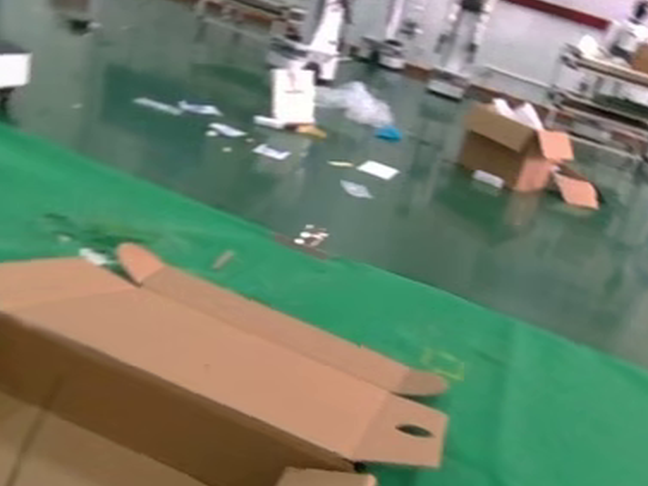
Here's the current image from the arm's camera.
what is distance of the holed box seen at (155, 438) to the camera
(in metres)
0.40
Need depth of the point at (547, 78) from the camera. (in metres)
6.14
Tell me the distance from the viewpoint to the point at (337, 261). (in metres)
0.73
camera to the point at (380, 23) distance pls
(in metres)
6.63
Can you tell how far the point at (372, 330) is from the camera (metres)?
0.61
